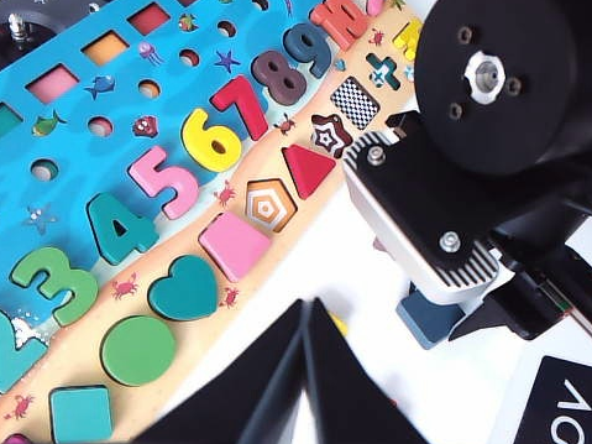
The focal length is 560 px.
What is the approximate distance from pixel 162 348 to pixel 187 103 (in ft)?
0.477

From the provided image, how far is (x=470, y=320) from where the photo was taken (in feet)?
0.908

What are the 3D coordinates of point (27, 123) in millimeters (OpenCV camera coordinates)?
(-138, -51, 303)

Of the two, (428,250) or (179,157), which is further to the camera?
(179,157)

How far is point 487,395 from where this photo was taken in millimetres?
341

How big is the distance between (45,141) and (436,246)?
219mm

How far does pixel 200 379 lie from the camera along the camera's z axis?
301 mm

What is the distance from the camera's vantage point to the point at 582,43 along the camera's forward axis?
0.140 meters

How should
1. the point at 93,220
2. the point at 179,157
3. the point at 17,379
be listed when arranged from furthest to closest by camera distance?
the point at 179,157 → the point at 93,220 → the point at 17,379

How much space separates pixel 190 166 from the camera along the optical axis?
0.333 m

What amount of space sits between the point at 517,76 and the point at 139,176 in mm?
219

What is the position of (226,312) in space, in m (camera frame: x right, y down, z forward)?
(-0.038, 0.050, 0.316)

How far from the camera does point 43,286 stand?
278 millimetres

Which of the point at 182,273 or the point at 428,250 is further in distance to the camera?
the point at 182,273

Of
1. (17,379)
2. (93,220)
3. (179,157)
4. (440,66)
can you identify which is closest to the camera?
(440,66)

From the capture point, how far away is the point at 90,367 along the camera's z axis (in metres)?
0.280

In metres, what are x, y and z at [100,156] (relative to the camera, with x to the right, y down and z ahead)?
(-0.105, -0.035, 0.313)

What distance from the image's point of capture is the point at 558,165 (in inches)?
7.82

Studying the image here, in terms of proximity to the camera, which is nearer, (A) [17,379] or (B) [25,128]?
(A) [17,379]

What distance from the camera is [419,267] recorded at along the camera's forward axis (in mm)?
187

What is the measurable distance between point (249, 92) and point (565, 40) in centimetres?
24.7

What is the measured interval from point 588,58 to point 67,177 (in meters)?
0.252

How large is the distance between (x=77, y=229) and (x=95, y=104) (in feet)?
0.241
